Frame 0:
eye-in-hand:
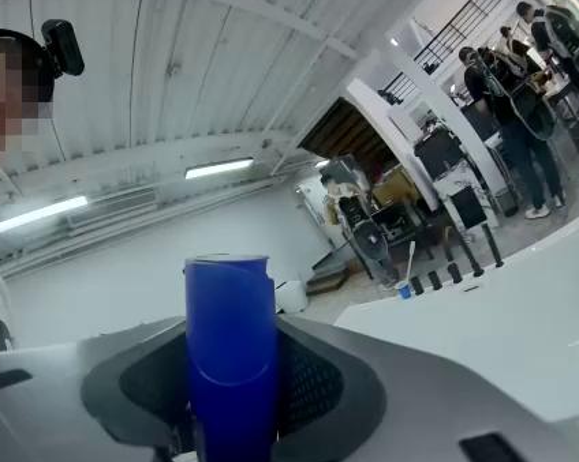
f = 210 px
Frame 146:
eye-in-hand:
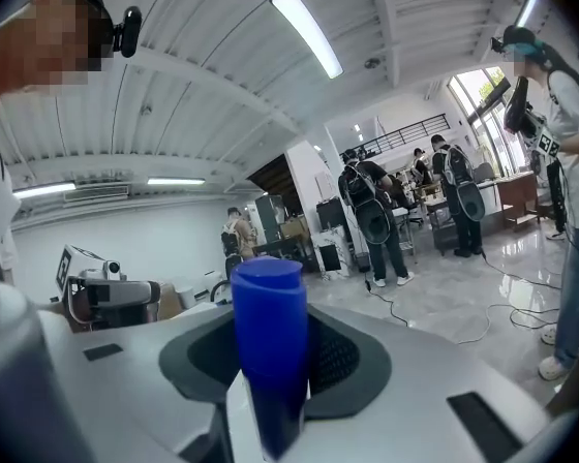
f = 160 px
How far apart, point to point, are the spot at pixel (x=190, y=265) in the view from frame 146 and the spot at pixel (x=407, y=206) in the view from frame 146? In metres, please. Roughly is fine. 5.0 m
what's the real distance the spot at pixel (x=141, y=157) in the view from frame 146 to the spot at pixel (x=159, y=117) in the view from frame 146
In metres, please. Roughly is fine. 0.9 m
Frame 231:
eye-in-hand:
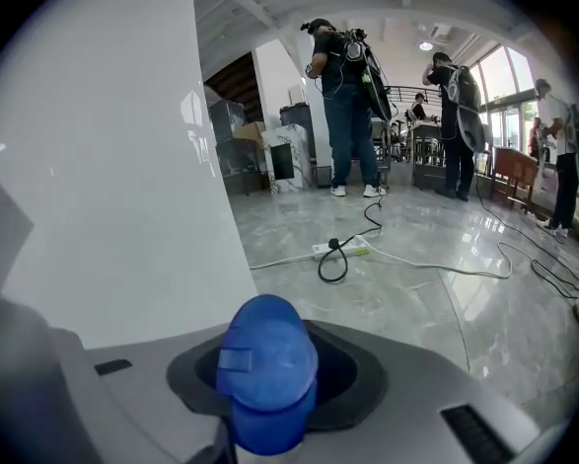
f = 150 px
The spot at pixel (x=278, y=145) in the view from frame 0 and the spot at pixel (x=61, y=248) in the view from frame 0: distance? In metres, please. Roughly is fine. 3.8 m
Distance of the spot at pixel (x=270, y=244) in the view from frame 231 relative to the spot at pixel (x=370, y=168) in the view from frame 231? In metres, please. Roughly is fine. 1.2 m
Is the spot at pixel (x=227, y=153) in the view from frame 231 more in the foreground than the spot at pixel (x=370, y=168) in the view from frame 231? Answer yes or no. No
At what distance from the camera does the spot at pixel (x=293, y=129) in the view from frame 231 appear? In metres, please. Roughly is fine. 1.6 m
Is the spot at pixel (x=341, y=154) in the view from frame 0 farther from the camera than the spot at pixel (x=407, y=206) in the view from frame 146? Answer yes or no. Yes
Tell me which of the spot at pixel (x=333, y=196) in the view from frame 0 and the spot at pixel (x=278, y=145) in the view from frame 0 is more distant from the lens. The spot at pixel (x=278, y=145) in the view from frame 0
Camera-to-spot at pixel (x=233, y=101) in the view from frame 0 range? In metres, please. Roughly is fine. 2.1 m
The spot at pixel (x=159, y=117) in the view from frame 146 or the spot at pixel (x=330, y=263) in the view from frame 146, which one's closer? The spot at pixel (x=159, y=117) in the view from frame 146
